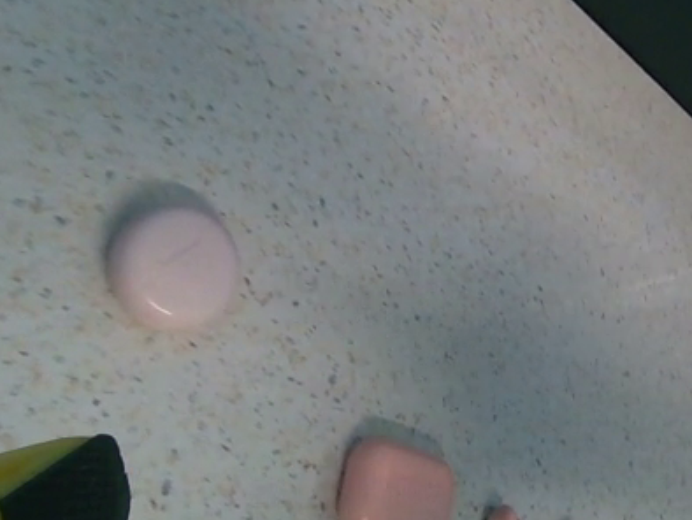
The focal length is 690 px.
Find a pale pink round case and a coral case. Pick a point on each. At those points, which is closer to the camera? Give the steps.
Pale pink round case: at (173, 267), depth ≈ 25.3 cm
Coral case: at (396, 494), depth ≈ 30.1 cm
Compare the depths: 25.3 < 30.1
Closer to the camera: pale pink round case
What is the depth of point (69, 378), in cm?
23.8
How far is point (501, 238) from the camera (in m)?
0.42
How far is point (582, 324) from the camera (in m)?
0.46
